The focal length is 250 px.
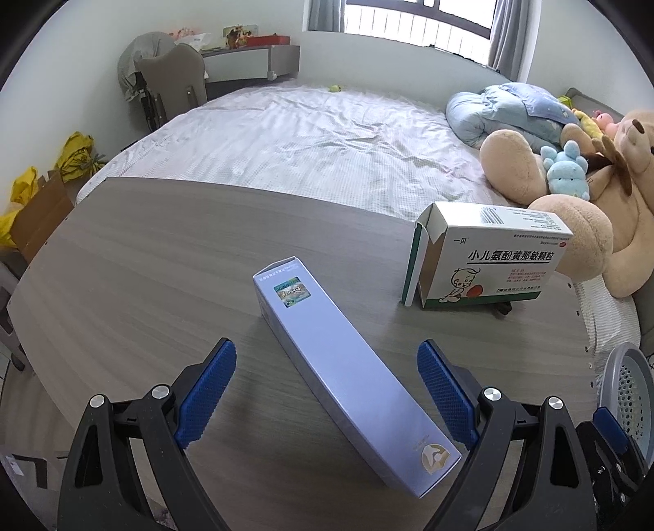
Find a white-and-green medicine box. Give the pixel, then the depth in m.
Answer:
[487,262], 0.147 m

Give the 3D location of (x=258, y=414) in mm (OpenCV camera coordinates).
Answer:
(-43, 87, 132)

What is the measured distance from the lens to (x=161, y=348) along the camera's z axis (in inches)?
5.89

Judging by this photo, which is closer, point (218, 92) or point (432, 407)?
point (432, 407)

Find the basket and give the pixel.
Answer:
[630, 392]

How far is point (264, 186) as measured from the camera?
440 mm

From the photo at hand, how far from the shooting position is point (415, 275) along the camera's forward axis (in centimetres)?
16.1

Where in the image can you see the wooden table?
(143, 253)

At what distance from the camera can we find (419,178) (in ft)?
1.720

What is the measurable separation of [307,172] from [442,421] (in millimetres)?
479

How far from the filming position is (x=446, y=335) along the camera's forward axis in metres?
0.176

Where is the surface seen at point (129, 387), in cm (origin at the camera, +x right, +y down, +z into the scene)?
(-14.5, 8.3, 12.6)

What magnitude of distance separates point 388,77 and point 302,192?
136.1cm

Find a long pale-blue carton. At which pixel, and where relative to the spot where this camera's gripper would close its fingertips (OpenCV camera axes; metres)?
(339, 360), offset (0.006, 0.008, -0.012)

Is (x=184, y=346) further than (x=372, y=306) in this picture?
No

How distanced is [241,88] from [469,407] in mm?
1593

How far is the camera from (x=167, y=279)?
0.615 ft

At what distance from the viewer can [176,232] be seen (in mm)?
224

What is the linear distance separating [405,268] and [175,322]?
0.197m

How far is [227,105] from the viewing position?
0.825 meters

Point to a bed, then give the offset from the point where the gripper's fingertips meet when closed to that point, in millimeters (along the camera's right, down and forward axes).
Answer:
[327,155], offset (0, -310, 409)

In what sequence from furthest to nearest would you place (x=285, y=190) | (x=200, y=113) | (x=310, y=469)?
(x=200, y=113) → (x=285, y=190) → (x=310, y=469)
